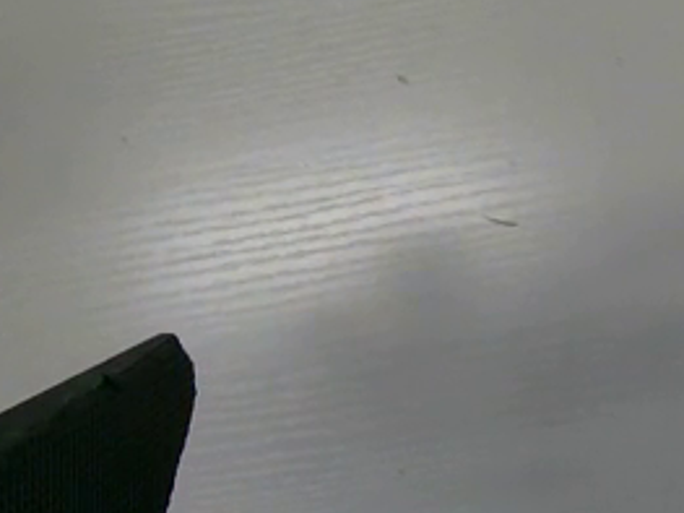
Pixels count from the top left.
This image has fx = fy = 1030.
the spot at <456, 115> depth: 331 millimeters.
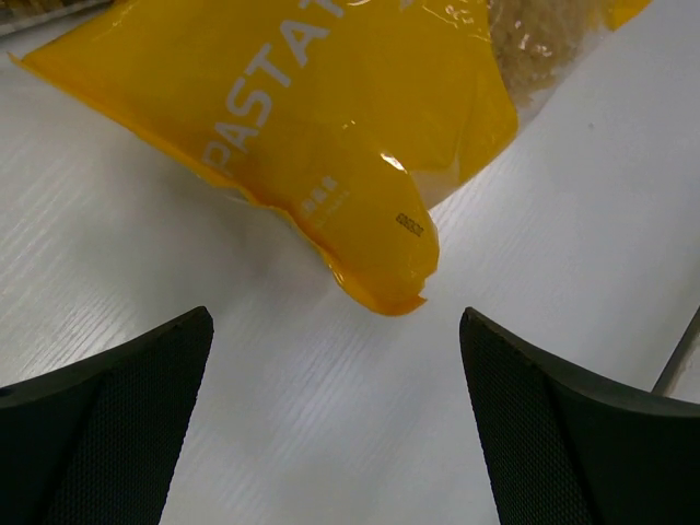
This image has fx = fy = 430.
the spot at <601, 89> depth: 292 millimeters.
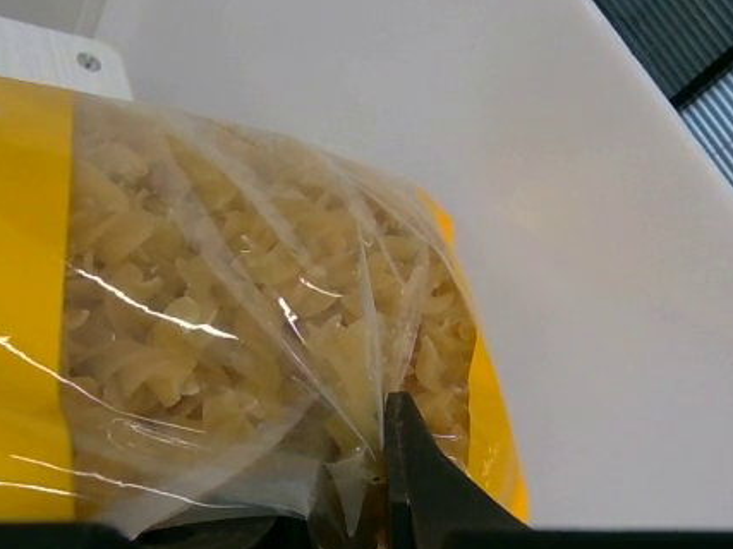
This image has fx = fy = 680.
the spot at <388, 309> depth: 149 millimeters.
